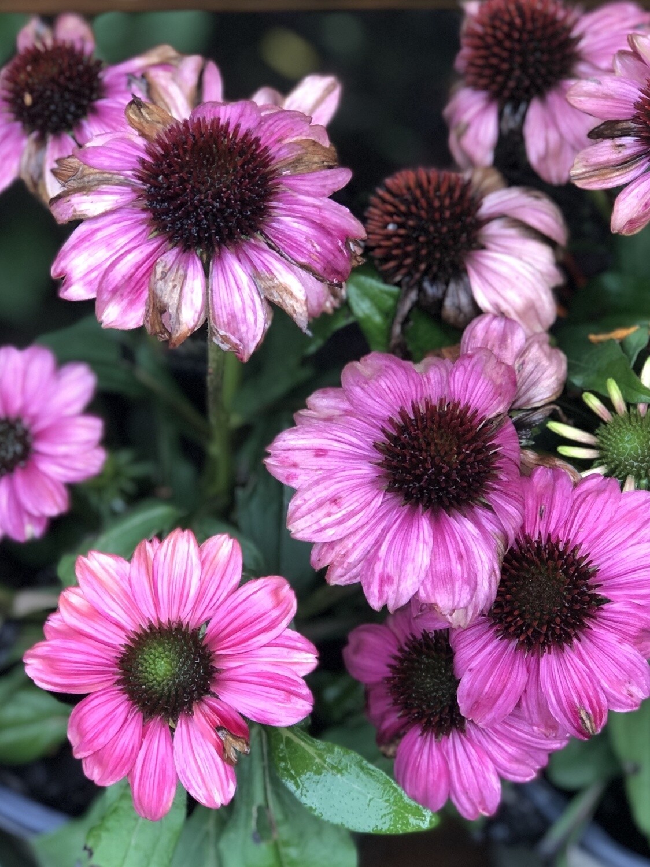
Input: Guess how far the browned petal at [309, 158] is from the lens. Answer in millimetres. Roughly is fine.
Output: 307
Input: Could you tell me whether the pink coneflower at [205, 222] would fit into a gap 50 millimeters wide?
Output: no
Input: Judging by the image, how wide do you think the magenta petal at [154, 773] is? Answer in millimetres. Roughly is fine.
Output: 11
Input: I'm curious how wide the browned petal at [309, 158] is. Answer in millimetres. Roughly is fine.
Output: 8
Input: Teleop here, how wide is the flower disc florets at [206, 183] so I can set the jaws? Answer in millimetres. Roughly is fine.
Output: 32
